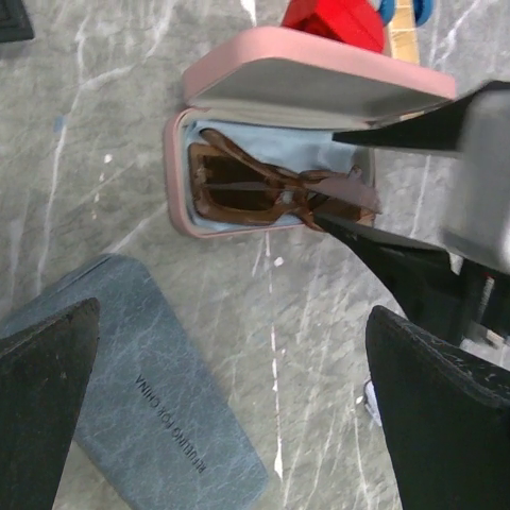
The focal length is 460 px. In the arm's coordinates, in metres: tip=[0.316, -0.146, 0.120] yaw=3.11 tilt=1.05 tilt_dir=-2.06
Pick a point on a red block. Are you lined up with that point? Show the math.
Red block: at (339, 20)
Spot straight below the gripper: (135, 294)
Gap right in the image ≈ 0.127 m
Gap up in the image ≈ 0.163 m
Image right, in the arm's axes = (cos(yaw), sin(yaw)) = (cos(3.11), sin(3.11)) = (-1.000, 0.032)
Image up, in the arm's axes = (-sin(yaw), cos(yaw)) = (-0.032, -1.000)
Move = gap right × image right + gap up × image up = 0.127 × (-1.000, 0.032) + 0.163 × (-0.032, -1.000) = (-0.132, -0.159) m
Target = tip + move = (0.316, -0.146) + (-0.132, -0.159) = (0.184, -0.305) m
Distance to move = √((-0.132)² + (-0.159)²) = 0.207 m
Lined up (within 0.02 m)? 0.207 ≥ 0.02, so no
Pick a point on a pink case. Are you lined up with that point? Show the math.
Pink case: at (286, 79)
Spot straight below the gripper: (135, 294)
Gap right in the image ≈ 0.059 m
Gap up in the image ≈ 0.102 m
Image right, in the arm's axes = (cos(yaw), sin(yaw)) = (cos(3.11), sin(3.11)) = (-1.000, 0.032)
Image up, in the arm's axes = (-sin(yaw), cos(yaw)) = (-0.032, -1.000)
Move = gap right × image right + gap up × image up = 0.059 × (-1.000, 0.032) + 0.102 × (-0.032, -1.000) = (-0.062, -0.100) m
Target = tip + move = (0.316, -0.146) + (-0.062, -0.100) = (0.254, -0.246) m
Distance to move = √((-0.062)² + (-0.100)²) = 0.118 m
Lined up (within 0.02 m)? 0.118 ≥ 0.02, so no
